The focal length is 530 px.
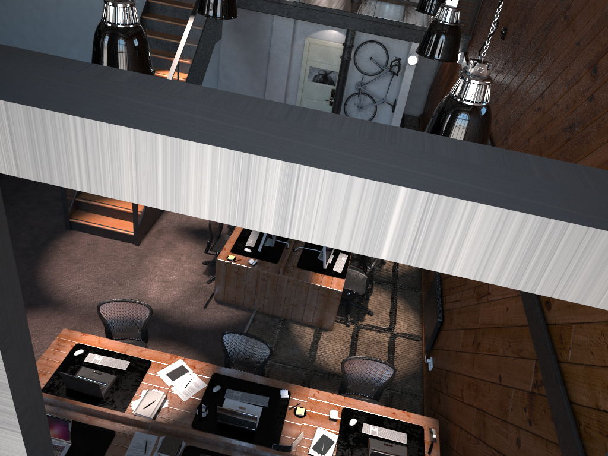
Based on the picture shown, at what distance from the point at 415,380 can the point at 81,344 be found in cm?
406

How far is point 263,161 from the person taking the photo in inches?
13.8

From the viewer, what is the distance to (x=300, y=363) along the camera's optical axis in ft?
22.2

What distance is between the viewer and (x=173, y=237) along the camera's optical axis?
8.56 meters

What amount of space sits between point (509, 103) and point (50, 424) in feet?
18.4

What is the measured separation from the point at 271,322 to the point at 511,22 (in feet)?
16.4

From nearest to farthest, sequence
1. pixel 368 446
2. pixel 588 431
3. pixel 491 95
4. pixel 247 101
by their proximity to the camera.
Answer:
1. pixel 247 101
2. pixel 588 431
3. pixel 368 446
4. pixel 491 95

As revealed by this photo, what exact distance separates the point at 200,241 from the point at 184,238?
0.26m

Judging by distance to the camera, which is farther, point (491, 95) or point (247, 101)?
point (491, 95)

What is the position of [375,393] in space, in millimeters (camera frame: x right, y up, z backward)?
(791, -1835, -5823)

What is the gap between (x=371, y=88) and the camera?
11554 mm

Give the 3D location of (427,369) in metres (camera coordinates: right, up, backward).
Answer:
(1.62, -1.84, -6.88)

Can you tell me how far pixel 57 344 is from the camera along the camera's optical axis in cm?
554

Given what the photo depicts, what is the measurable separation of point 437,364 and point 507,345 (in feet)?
7.68

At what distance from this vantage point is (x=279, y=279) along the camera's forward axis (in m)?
7.04

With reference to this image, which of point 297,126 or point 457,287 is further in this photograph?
point 457,287

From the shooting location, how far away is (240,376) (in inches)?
218

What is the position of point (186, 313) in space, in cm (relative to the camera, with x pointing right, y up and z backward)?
(-161, -116, -719)

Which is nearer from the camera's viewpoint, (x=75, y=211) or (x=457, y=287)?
(x=457, y=287)

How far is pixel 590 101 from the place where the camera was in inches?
147

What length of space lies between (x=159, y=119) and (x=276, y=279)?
22.1ft

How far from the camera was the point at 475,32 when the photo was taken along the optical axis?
9.03m

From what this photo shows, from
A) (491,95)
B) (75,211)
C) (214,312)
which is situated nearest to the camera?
(491,95)
